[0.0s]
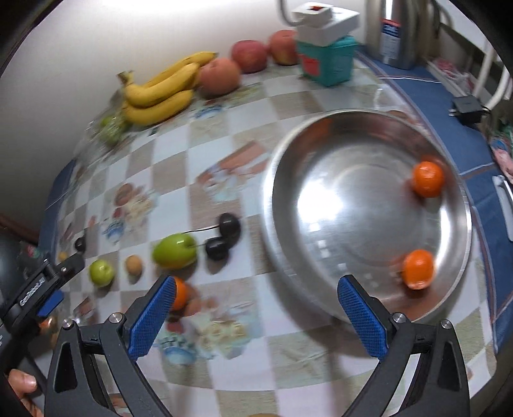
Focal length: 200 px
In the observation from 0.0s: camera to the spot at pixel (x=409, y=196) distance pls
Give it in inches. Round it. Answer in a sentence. The camera sees the spot at pixel (x=409, y=196) at a depth of 7 inches.
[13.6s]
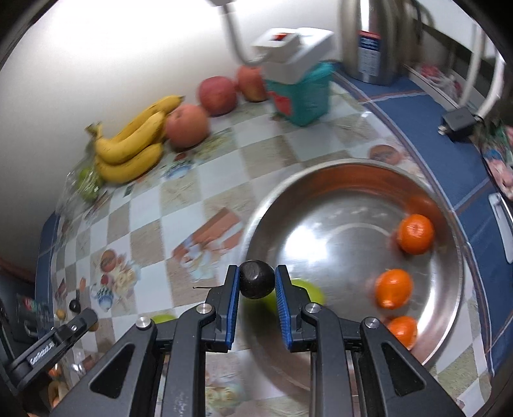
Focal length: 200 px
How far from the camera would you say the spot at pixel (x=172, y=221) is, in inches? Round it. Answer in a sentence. The photo places the spot at pixel (x=172, y=221) at a depth of 10 inches.
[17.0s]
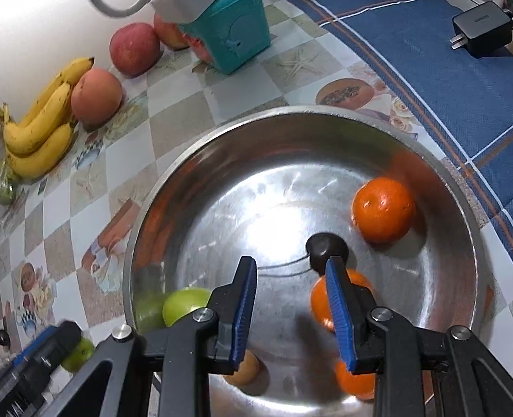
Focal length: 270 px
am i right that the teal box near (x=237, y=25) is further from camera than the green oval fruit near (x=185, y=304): yes
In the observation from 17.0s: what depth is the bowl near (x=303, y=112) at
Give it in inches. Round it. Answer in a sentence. The distance between the lens and the bowl near (x=303, y=112) is 7 inches.
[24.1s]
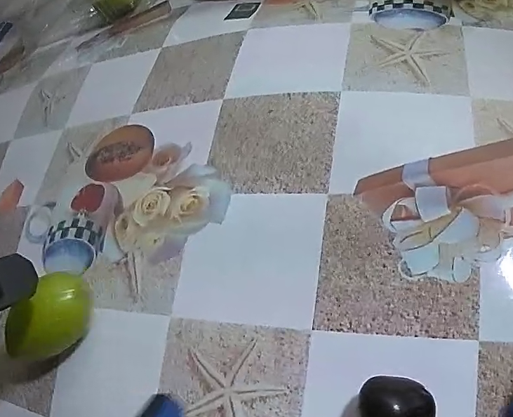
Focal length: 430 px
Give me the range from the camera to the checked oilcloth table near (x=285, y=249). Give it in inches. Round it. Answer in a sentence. The checked oilcloth table near (x=285, y=249) sits 7 inches from the camera.
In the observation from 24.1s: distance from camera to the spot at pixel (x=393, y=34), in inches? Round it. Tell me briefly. The depth of the spot at pixel (x=393, y=34) is 9 inches.
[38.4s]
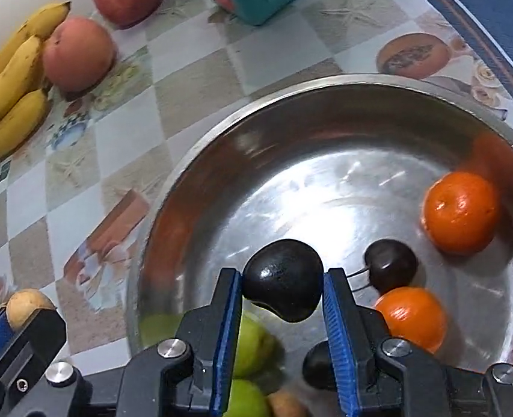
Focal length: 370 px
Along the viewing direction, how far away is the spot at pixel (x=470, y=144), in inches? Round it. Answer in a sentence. The spot at pixel (x=470, y=144) appears at a camera distance of 7 inches.
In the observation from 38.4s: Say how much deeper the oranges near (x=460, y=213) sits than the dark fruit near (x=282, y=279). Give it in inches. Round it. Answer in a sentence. The distance from the camera to the oranges near (x=460, y=213) minus the distance to the dark fruit near (x=282, y=279) comes out to 1 inch.
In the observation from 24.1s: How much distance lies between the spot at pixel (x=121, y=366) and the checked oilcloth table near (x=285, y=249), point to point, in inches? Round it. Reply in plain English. Straight-line distance, the spot at pixel (x=121, y=366) to the checked oilcloth table near (x=285, y=249): 4 inches.
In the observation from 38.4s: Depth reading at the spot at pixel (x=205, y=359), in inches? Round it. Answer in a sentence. From the look of it, the spot at pixel (x=205, y=359) is 3 inches from the camera.
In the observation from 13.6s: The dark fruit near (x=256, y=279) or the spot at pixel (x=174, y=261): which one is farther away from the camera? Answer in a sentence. Between the dark fruit near (x=256, y=279) and the spot at pixel (x=174, y=261), the object deeper in the scene is the spot at pixel (x=174, y=261).
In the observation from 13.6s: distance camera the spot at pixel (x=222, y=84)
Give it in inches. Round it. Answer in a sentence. Looking through the camera, the spot at pixel (x=222, y=84) is about 11 inches away.
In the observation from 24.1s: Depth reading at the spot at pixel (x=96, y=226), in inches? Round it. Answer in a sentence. The camera is separated from the spot at pixel (x=96, y=226) by 9 inches.
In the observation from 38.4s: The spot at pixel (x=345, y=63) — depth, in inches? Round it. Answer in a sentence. The z-distance from the camera to the spot at pixel (x=345, y=63) is 9 inches.
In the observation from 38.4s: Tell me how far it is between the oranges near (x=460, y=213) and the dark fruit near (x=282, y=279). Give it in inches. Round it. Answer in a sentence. The distance from the oranges near (x=460, y=213) to the dark fruit near (x=282, y=279) is 3 inches.
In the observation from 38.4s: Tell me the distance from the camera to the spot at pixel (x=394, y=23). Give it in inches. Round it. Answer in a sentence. The photo places the spot at pixel (x=394, y=23) at a depth of 9 inches.
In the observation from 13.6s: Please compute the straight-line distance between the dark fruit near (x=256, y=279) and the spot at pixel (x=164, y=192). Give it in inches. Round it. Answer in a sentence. The straight-line distance between the dark fruit near (x=256, y=279) and the spot at pixel (x=164, y=192) is 9 inches.
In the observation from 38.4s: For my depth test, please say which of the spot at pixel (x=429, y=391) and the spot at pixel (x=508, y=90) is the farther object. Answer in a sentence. Seen from the camera, of the spot at pixel (x=429, y=391) and the spot at pixel (x=508, y=90) the further one is the spot at pixel (x=508, y=90).
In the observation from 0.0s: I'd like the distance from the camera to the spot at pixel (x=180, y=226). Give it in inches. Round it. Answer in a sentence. The spot at pixel (x=180, y=226) is at a depth of 9 inches.
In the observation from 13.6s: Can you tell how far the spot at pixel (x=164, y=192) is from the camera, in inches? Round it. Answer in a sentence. The estimated depth of the spot at pixel (x=164, y=192) from the camera is 11 inches.
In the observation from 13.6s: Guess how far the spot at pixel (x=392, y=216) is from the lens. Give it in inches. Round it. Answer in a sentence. The spot at pixel (x=392, y=216) appears at a camera distance of 7 inches.
